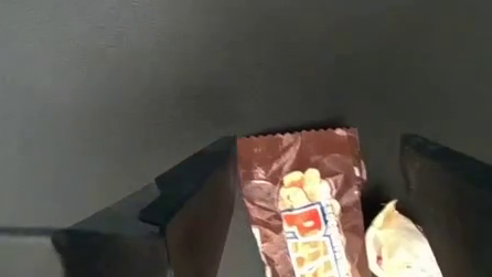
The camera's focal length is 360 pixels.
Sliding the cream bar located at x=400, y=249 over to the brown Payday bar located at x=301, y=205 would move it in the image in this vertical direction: up.
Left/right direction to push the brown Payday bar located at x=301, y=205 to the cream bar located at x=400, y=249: right.
